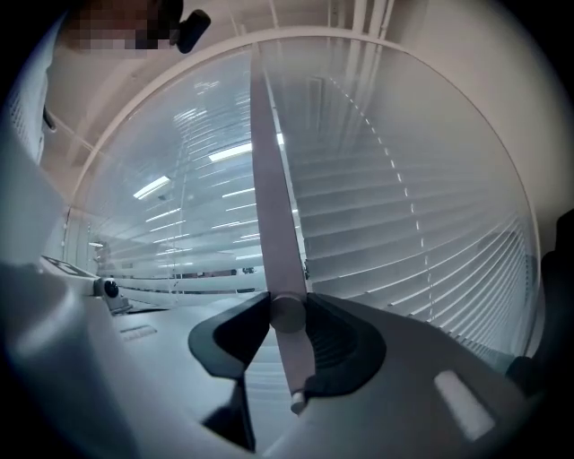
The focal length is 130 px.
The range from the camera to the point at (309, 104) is 0.201 m.
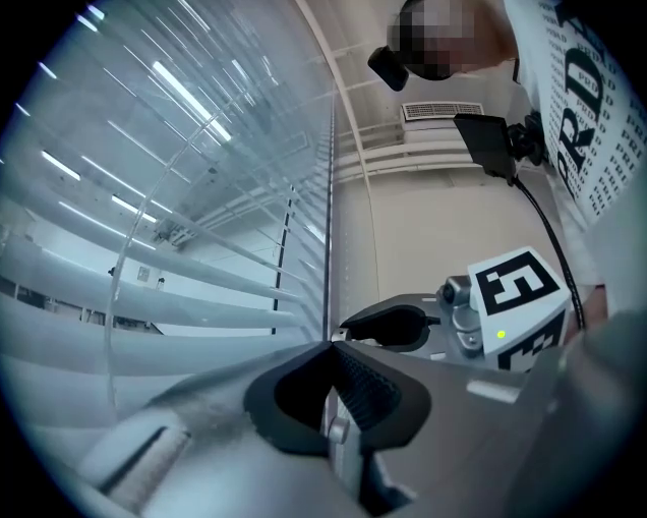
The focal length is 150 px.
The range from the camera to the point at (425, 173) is 1.796 m.
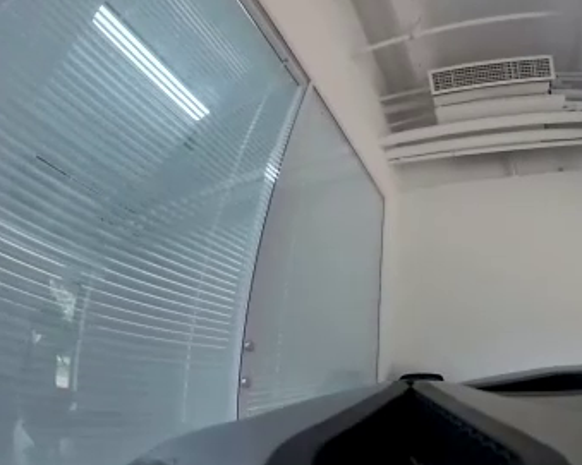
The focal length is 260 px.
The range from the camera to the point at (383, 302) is 1.781 m.
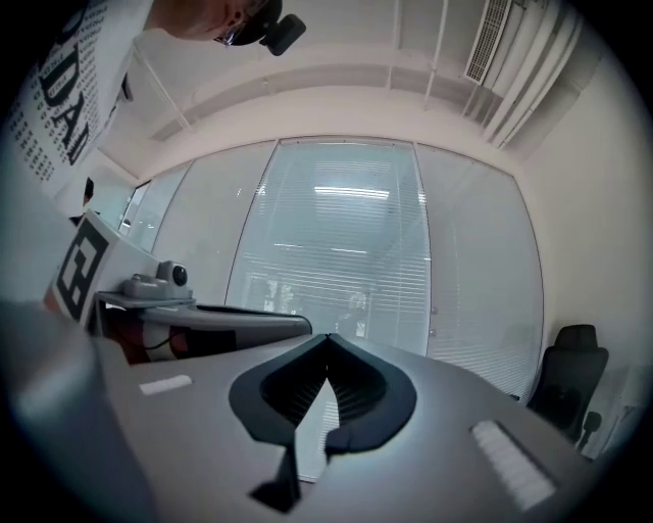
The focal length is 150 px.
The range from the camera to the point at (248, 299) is 0.805 m.
